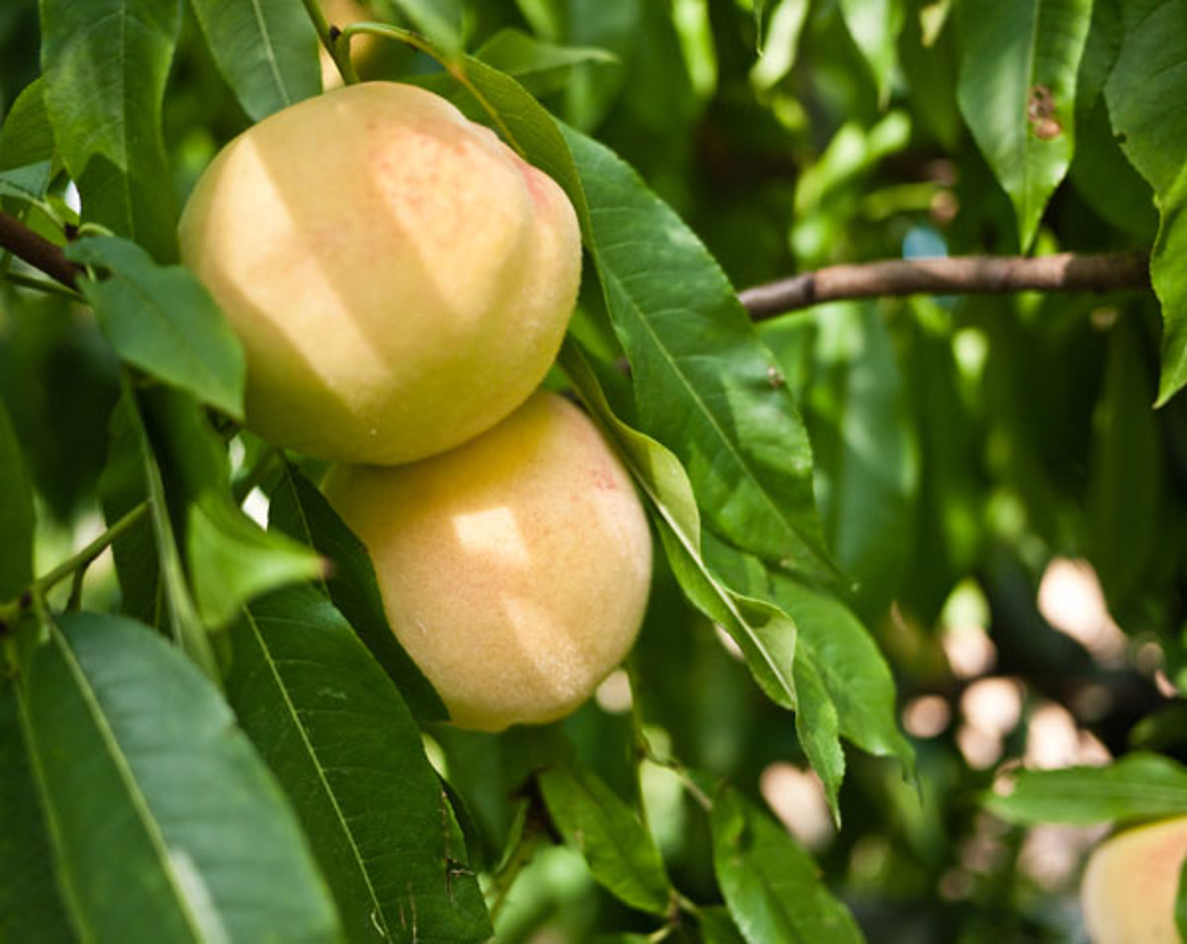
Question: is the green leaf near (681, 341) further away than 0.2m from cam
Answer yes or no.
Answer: yes

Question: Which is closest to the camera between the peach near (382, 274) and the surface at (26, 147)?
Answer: I'd say the peach near (382, 274).

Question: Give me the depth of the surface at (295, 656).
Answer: Somewhere near 0.346m.

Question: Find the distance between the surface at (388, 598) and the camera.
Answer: Roughly 0.370m from the viewpoint.

